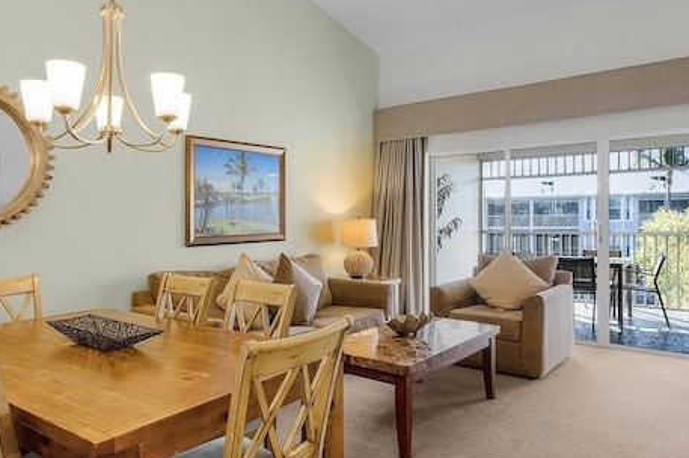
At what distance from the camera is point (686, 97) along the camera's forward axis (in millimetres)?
4294

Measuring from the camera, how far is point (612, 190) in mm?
4964

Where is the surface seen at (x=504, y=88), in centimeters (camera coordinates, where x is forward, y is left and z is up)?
(521, -152, 134)

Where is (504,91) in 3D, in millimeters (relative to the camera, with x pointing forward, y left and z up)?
(5139, -1497, 1294)

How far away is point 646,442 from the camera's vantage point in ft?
9.49

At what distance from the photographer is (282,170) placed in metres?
4.88

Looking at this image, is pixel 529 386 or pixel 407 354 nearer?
pixel 407 354

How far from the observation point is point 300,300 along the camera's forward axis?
12.9 ft

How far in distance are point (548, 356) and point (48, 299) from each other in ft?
11.2

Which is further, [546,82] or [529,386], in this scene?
[546,82]

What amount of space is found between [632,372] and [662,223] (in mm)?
1489

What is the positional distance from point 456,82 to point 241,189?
99.1 inches

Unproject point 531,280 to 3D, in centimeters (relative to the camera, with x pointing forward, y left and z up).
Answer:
(434, -148, -41)

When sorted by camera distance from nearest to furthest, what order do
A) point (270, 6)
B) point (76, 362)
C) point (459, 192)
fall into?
point (76, 362) < point (270, 6) < point (459, 192)

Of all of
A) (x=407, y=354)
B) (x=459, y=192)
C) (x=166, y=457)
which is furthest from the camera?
(x=459, y=192)

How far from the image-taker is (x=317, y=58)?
5262mm

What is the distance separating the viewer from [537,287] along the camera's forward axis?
430 centimetres

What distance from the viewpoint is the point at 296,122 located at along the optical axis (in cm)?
505

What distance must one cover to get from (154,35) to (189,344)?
264 centimetres

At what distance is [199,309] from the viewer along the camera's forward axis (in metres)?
2.51

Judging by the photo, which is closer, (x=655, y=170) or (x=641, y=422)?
(x=641, y=422)

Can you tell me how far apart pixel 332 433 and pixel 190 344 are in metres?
0.63

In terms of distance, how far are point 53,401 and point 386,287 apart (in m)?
3.35
